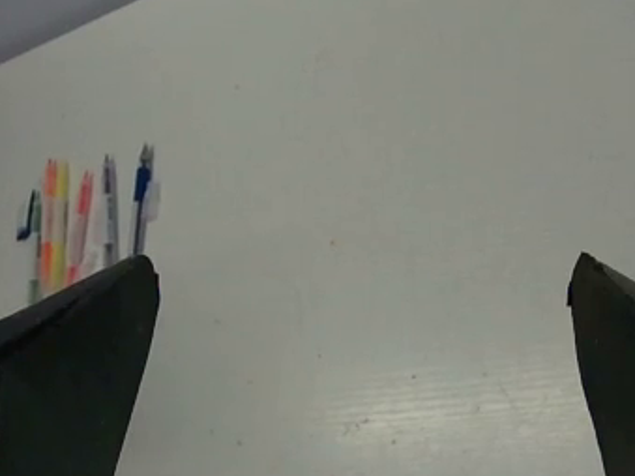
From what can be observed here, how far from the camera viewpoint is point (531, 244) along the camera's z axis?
41.4cm

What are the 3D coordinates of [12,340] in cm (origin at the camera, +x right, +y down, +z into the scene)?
(-4.0, 1.3, 10.2)

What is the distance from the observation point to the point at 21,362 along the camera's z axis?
0.101 meters

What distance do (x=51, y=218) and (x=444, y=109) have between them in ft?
1.329

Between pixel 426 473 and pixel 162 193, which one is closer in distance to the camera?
pixel 426 473

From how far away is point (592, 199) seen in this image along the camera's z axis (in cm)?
39.9

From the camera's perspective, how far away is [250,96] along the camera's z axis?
23.42 inches

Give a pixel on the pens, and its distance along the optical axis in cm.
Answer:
(81, 218), 67.8 cm

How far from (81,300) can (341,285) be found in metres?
0.371

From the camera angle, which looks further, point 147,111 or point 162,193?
point 147,111

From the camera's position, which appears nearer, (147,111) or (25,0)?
(147,111)

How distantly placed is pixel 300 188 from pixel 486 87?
152mm

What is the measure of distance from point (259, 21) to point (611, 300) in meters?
0.543

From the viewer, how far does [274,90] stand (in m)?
0.579

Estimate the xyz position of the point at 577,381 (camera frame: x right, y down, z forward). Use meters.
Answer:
(0.136, 0.075, 0.378)

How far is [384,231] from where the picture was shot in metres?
0.478

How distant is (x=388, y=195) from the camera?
48.4 cm

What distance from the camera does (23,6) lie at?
0.778 m
